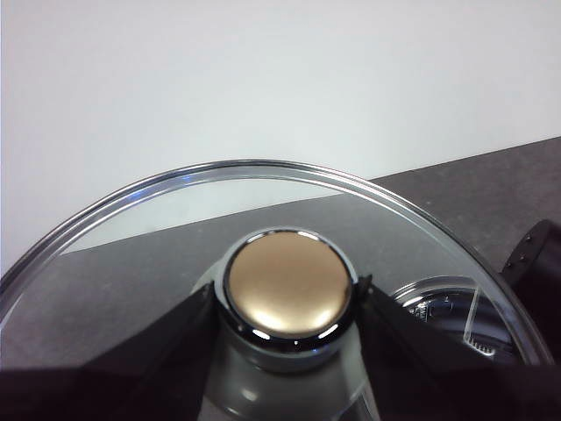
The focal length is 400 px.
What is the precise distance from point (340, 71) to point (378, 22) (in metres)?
0.107

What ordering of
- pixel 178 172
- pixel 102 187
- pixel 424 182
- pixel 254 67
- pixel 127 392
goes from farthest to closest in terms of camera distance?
pixel 424 182 > pixel 102 187 > pixel 254 67 > pixel 178 172 > pixel 127 392

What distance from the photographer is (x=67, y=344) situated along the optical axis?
25.59 inches

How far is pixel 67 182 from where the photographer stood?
78.6 centimetres

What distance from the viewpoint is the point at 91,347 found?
25.05 inches

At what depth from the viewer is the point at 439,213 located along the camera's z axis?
0.787m

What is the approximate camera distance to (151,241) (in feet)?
2.808

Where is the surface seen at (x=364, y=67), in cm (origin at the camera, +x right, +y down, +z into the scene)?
(14.9, -27.7, 77.1)

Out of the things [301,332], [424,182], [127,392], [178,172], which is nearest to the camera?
[127,392]

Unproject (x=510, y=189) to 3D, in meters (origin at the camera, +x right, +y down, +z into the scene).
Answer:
(0.456, -0.044, 0.817)

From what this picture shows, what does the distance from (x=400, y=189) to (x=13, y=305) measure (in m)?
0.796

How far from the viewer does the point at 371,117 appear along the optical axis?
82.8 cm

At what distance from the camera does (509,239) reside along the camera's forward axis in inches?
27.59

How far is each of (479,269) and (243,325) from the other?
5.25 inches

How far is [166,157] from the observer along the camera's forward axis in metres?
0.793

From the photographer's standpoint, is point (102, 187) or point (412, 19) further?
point (102, 187)

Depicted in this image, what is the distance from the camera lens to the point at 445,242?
202 mm

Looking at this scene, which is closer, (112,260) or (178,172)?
(178,172)

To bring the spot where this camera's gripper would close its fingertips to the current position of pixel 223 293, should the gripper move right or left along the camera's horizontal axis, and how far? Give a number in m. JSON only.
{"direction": "left", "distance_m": 0.018}

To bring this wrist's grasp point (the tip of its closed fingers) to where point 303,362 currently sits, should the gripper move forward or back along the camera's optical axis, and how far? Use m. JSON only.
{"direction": "back", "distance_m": 0.017}

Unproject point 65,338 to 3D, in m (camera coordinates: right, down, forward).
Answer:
(-0.366, 0.210, 0.661)

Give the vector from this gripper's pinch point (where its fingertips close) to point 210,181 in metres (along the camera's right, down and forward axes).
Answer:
(-0.042, -0.044, 0.089)

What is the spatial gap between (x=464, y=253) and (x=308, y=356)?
0.397 feet

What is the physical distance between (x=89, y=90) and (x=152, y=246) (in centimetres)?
32.2

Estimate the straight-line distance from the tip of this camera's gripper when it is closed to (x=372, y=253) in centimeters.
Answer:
59.6

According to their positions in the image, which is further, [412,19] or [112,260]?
[112,260]

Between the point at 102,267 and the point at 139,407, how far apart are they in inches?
32.06
